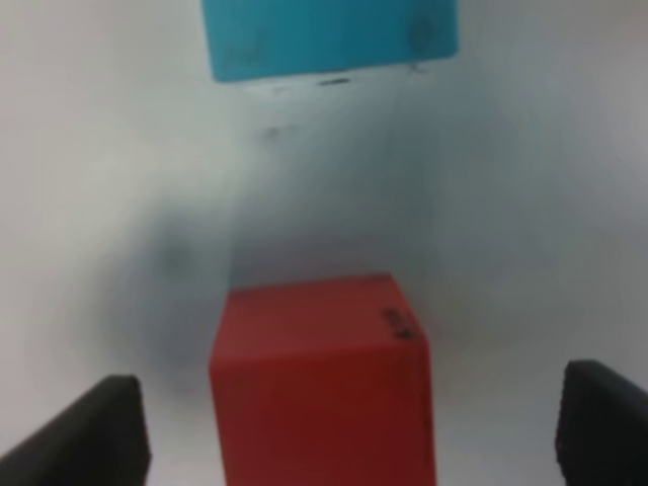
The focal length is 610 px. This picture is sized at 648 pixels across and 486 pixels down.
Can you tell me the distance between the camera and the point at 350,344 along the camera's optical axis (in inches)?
4.13

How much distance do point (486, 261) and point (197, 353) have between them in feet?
0.230

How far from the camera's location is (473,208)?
13.9 cm

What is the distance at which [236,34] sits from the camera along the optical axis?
0.091 meters

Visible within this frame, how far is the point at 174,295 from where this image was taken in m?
0.139

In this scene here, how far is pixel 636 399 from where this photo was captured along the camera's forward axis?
98 mm

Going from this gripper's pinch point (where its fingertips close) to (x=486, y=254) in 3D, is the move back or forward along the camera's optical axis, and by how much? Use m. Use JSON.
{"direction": "forward", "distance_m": 0.021}

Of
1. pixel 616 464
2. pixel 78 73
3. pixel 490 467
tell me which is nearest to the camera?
pixel 616 464

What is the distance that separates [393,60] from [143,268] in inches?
2.95

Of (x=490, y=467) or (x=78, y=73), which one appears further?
(x=490, y=467)

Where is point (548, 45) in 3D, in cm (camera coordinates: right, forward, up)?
(4.9, 13.3, 4.4)

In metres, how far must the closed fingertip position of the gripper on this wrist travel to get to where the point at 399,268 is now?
0.036

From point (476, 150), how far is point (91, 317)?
0.094 meters

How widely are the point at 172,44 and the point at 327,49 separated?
1.95 inches

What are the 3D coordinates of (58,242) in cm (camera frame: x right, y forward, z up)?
(-5.8, 13.6, 0.1)

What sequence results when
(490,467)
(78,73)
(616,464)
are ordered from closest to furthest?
(616,464)
(78,73)
(490,467)

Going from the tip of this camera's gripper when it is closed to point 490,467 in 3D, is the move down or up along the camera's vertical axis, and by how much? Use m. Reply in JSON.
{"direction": "down", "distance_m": 0.024}

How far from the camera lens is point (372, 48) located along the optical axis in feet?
0.306

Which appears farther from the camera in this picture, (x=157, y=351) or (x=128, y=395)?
(x=157, y=351)

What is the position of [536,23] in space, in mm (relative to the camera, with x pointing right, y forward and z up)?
(46, 132, 48)

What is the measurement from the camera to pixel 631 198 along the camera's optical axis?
140 mm

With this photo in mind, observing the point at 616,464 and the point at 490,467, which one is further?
the point at 490,467

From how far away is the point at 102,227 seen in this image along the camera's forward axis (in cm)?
13.5

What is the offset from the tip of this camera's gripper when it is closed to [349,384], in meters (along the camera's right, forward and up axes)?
(0.000, -0.015, 0.007)

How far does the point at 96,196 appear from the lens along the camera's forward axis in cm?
13.4

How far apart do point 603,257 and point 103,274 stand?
114 mm

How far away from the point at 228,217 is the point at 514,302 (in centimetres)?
6.9
